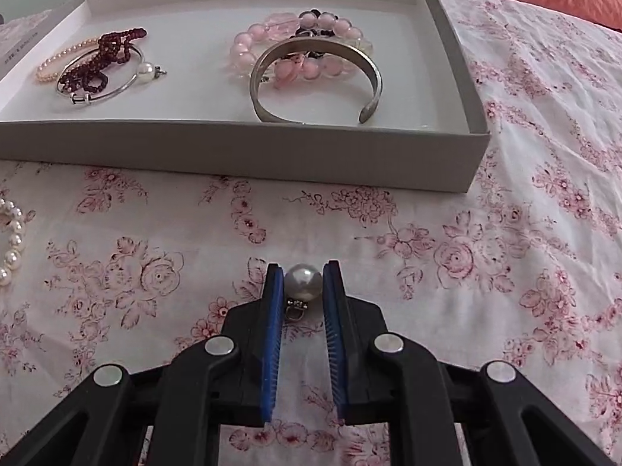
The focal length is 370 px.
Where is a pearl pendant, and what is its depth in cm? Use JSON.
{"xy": [302, 280], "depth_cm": 12.3}
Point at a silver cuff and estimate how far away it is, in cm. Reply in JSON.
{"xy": [286, 48], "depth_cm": 19.4}
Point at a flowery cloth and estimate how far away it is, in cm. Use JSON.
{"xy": [608, 254], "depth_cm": 12.5}
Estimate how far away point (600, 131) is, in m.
0.176
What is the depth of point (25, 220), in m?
0.150
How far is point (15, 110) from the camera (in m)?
0.213
